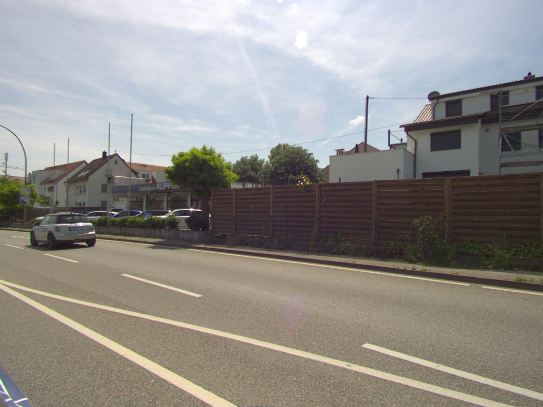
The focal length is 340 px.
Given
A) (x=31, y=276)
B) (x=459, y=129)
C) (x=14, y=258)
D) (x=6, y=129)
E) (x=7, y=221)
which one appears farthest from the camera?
(x=7, y=221)

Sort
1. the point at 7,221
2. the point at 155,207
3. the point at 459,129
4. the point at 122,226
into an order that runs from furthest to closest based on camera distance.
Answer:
the point at 155,207
the point at 7,221
the point at 459,129
the point at 122,226

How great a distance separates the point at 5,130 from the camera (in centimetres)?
3092

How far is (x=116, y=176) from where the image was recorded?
5945 cm

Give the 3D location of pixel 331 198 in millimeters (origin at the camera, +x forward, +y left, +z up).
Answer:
(10588, -1841, 140)

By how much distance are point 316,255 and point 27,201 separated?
33.6m

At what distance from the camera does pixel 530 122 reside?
68.1 ft

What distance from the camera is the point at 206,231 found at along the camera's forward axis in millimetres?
15420

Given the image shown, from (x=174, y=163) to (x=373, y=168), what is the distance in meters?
12.8

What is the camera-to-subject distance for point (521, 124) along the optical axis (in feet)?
69.0

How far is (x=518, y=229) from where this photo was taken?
25.2 ft

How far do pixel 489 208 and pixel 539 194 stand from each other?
0.94m

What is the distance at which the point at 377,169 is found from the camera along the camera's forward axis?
21.6 meters

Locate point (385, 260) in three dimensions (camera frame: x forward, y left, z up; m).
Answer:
(8.65, -2.86, -1.41)

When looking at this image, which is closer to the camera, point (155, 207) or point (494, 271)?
point (494, 271)

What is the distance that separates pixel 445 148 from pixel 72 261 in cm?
2114

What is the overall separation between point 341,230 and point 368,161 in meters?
12.8

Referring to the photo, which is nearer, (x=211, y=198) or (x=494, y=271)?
(x=494, y=271)

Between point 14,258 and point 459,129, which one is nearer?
point 14,258

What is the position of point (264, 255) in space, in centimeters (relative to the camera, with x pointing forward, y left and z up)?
(1027, 23, -155)

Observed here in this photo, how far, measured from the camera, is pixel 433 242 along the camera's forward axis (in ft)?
28.2

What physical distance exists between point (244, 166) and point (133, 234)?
42.5 meters

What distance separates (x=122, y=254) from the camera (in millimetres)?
11295
